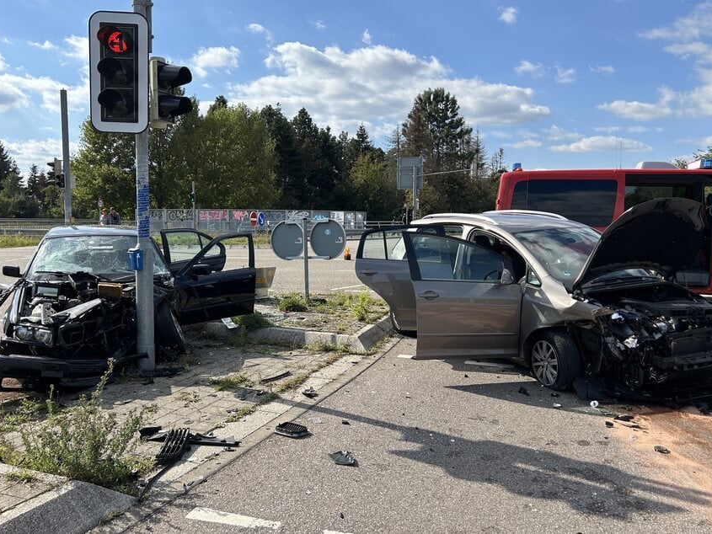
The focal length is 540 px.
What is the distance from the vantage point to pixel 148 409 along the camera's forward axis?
483 cm

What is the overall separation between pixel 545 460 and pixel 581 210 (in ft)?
22.0

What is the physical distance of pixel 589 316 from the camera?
4.97 metres

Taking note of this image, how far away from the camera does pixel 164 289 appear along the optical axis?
655 cm

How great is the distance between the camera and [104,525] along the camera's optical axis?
9.92 ft

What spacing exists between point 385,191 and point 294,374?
2699 inches

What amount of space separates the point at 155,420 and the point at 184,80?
3.51 metres

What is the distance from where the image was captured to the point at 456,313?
18.7ft

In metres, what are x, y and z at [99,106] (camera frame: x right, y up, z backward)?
(-2.57, 1.61, -5.38)

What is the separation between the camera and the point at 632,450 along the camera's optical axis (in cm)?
411

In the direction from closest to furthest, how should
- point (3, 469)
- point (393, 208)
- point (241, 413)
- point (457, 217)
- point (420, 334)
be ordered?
point (3, 469) → point (241, 413) → point (420, 334) → point (457, 217) → point (393, 208)

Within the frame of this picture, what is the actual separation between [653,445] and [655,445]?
23 millimetres

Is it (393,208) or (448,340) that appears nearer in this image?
(448,340)

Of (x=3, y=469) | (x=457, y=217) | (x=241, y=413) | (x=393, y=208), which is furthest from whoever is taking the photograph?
(x=393, y=208)

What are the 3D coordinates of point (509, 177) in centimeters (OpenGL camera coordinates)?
(285, 167, -1003)

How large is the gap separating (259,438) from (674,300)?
417 cm

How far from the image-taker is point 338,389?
5561 mm

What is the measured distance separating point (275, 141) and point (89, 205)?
2260 cm

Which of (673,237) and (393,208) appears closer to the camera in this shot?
(673,237)

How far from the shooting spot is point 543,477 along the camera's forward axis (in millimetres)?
3672

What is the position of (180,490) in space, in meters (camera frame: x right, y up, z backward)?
(-1.12, -1.43, -3.44)

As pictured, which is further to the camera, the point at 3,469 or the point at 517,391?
the point at 517,391

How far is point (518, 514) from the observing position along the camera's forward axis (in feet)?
10.5
